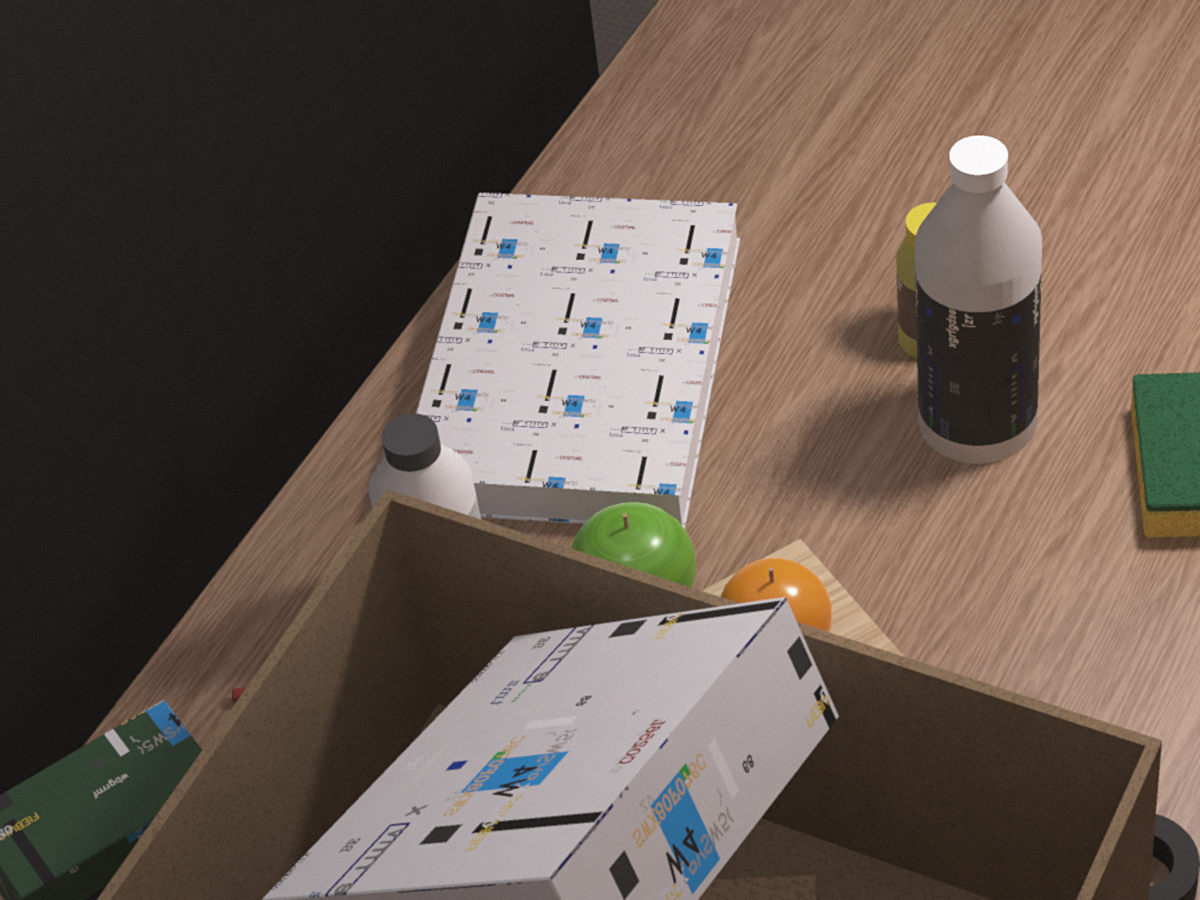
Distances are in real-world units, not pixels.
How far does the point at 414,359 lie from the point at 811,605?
343 millimetres

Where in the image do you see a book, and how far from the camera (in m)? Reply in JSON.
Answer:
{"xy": [582, 351], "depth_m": 1.634}

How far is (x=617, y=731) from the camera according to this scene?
1.201m

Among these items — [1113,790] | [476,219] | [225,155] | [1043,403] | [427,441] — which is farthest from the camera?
[225,155]

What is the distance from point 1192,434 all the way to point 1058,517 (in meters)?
0.087

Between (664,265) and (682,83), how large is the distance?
205 mm

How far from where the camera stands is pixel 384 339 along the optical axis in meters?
2.227

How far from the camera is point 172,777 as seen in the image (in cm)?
139.9

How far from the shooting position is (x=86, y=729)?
199.6 cm

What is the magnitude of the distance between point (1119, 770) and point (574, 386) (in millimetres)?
472

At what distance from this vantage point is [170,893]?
1.285 metres

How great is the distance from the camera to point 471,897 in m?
1.128

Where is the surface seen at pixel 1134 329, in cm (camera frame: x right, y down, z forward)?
(31.5, -7.1, 164.4)

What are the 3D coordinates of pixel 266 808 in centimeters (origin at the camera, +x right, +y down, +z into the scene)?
(-16.1, 17.4, 135.0)

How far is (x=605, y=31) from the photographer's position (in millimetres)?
3099

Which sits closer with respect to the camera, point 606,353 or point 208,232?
point 606,353

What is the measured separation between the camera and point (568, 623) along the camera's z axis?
54.50 inches

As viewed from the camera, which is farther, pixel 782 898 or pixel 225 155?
pixel 225 155
